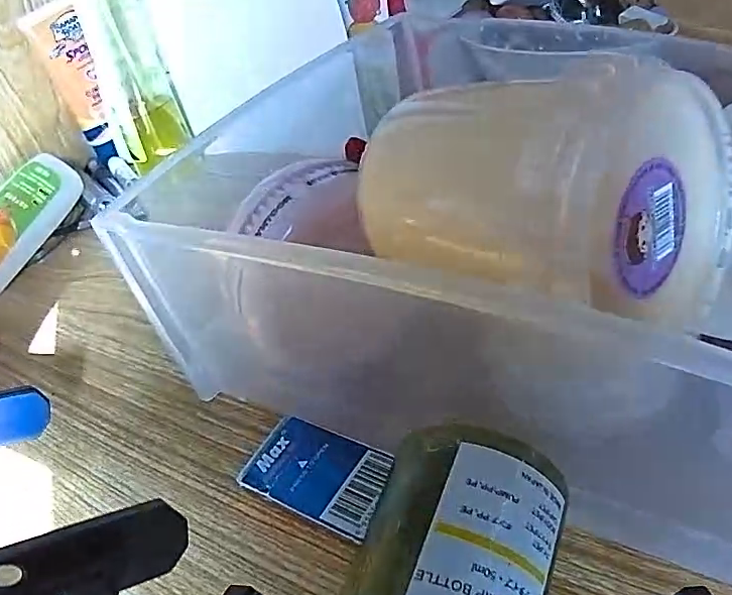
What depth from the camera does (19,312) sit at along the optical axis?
31.0 centimetres

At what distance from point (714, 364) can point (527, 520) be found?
49 millimetres

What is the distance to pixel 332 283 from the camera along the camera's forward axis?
12.2 cm

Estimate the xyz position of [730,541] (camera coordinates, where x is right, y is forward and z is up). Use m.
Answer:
(0.075, 0.106, -0.048)

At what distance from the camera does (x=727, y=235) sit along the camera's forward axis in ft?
0.400

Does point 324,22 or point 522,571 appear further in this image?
point 324,22

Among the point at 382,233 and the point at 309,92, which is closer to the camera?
the point at 382,233

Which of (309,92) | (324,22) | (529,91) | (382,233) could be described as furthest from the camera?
(324,22)

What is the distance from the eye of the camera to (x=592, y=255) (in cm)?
9.7

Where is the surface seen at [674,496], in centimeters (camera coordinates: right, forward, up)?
(6.0, 10.7, -3.8)

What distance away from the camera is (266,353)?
165 mm

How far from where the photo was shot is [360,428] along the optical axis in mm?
166

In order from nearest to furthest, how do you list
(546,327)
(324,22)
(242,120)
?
(546,327), (242,120), (324,22)

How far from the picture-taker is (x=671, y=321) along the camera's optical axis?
121 mm

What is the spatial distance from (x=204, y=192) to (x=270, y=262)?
2.89 inches

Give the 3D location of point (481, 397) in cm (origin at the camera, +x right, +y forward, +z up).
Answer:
(2.3, 12.2, -2.0)

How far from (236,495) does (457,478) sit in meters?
0.087

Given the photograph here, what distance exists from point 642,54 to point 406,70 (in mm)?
100

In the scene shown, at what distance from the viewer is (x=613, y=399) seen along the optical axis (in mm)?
99

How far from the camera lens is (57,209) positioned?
352 millimetres

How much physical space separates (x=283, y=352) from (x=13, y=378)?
182 mm

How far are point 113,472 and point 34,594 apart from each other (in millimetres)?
102

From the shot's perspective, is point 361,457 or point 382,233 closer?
point 382,233
